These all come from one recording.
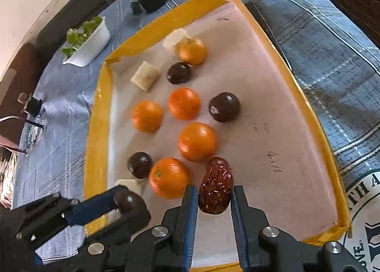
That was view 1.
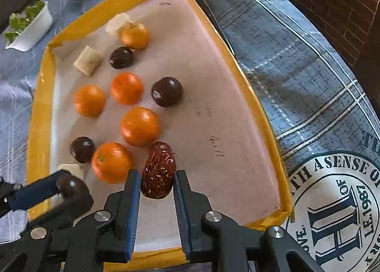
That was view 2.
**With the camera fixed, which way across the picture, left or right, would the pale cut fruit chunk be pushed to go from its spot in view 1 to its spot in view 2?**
Left.

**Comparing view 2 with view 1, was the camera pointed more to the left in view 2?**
No.

